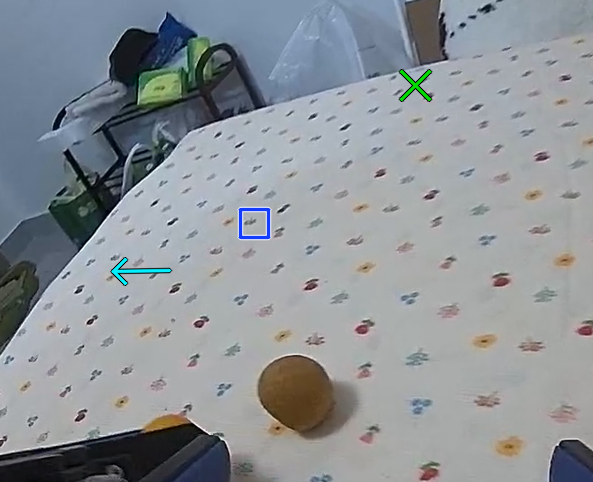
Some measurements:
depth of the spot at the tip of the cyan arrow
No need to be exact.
41 cm from the camera.
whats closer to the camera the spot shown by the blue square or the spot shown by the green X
the spot shown by the blue square
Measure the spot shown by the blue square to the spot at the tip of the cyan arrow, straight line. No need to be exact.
Approximately 10 cm.
